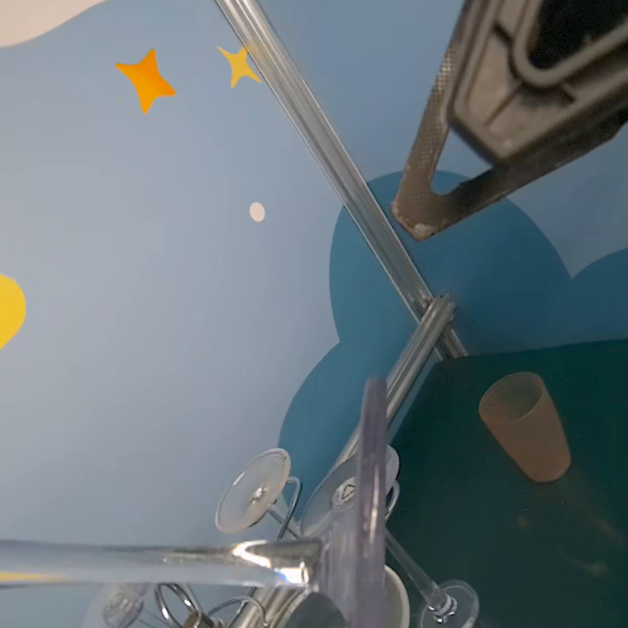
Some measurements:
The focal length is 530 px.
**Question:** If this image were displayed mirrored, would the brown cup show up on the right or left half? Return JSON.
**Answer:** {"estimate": "left"}

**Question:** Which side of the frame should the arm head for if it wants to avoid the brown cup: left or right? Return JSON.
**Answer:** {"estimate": "left"}

